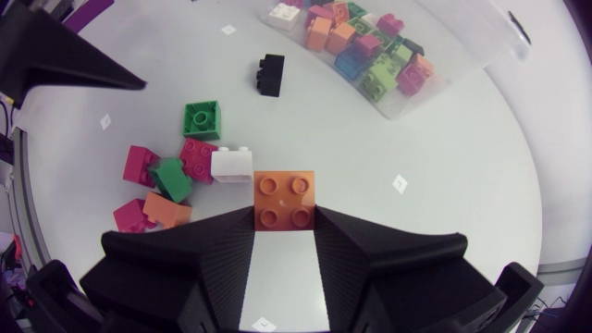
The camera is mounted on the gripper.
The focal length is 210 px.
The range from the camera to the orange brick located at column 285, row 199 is 10.3 cm.
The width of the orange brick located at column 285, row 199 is 3.0 cm.
